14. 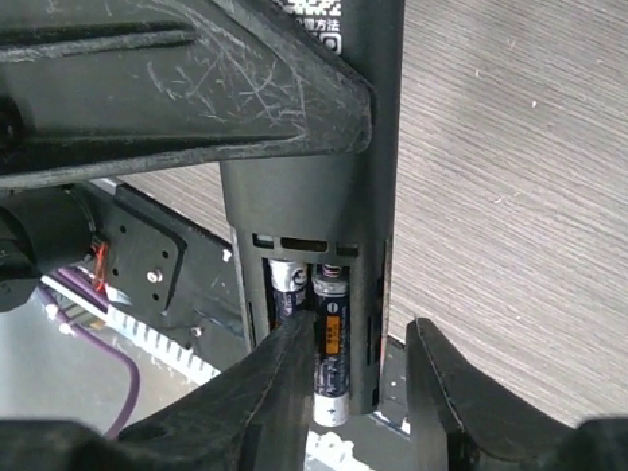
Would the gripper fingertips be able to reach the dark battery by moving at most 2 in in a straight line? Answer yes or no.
Yes.

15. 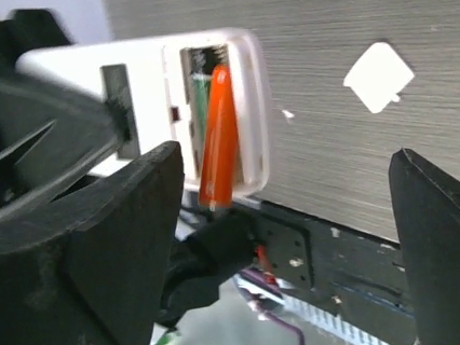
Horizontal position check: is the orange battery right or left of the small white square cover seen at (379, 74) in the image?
Left.

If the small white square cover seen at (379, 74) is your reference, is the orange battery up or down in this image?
Down.

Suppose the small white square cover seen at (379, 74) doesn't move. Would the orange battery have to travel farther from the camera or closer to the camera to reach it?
Farther.

